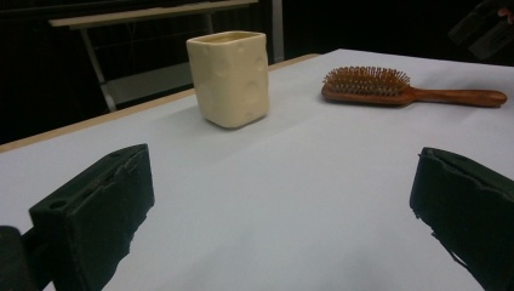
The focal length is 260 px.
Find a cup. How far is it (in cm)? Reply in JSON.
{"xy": [227, 53], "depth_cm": 29.9}
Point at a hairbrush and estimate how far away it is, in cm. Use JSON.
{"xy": [373, 85], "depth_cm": 37.0}
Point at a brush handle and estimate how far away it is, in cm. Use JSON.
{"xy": [484, 98], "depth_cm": 34.8}
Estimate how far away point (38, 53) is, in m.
1.326
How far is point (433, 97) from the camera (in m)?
0.372
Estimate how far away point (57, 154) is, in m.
0.334
